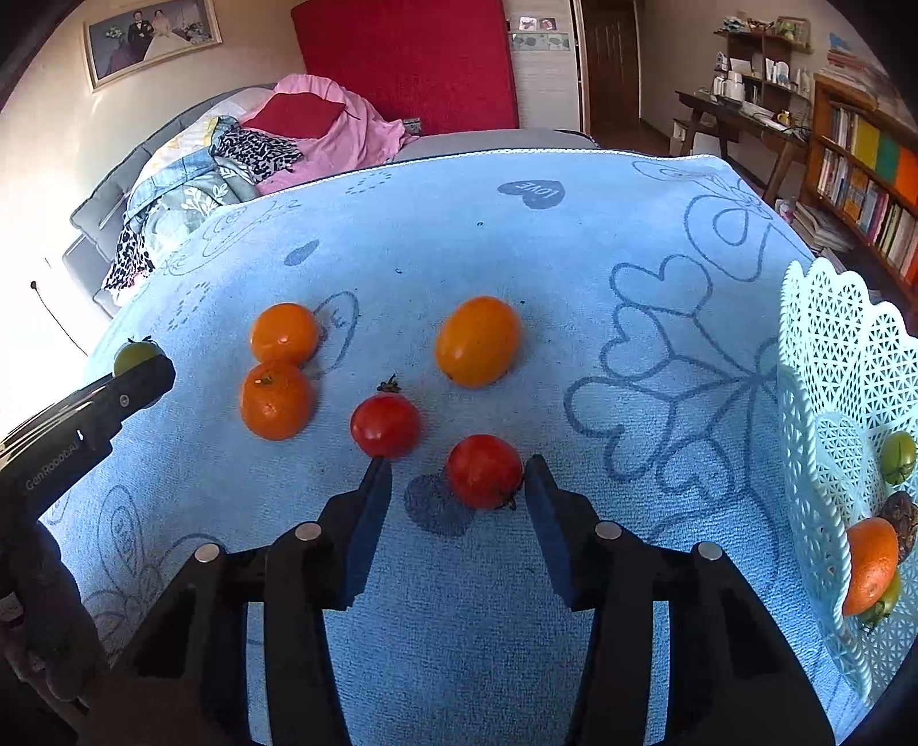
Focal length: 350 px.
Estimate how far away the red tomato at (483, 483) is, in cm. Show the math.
Actual size: about 2.7 cm
Opposite edges: (483, 434), (483, 510)
Apparent size = 510 - 434 = 76 px
Depth = focal length * actual size / apparent size = 350 * 2.7 / 76 = 12.4 cm
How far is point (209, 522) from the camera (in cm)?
13.5
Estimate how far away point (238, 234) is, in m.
0.342
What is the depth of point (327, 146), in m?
1.195
